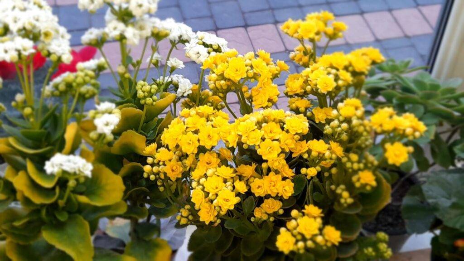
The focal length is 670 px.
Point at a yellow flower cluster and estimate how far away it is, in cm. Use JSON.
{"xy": [244, 72], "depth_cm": 67.5}
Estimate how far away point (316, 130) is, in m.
0.748
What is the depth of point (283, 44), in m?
0.822
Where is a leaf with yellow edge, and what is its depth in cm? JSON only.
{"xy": [102, 187], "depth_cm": 64.4}
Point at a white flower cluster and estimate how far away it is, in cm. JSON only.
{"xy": [68, 165], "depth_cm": 57.2}
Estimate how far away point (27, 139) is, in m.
0.639
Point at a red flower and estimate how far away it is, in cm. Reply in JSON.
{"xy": [76, 60], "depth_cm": 65.2}
